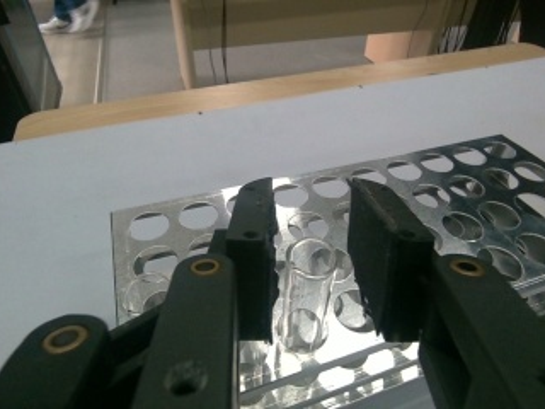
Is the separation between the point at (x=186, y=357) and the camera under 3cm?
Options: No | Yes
No
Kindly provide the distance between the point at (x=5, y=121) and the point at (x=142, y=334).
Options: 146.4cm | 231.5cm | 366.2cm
146.4cm
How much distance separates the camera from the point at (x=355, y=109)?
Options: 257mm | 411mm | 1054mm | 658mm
411mm
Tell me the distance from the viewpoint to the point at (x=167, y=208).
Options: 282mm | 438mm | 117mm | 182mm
182mm
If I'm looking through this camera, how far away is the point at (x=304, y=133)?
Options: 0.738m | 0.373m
0.373m
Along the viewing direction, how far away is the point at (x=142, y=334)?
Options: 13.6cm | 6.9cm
6.9cm
